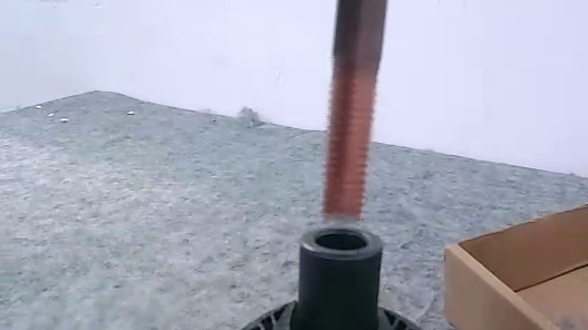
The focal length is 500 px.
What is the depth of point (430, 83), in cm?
43.0
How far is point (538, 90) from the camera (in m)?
0.39
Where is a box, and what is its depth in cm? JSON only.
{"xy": [524, 326], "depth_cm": 19.4}
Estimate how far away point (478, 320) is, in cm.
22.5
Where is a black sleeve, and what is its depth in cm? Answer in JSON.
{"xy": [337, 307], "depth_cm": 11.4}
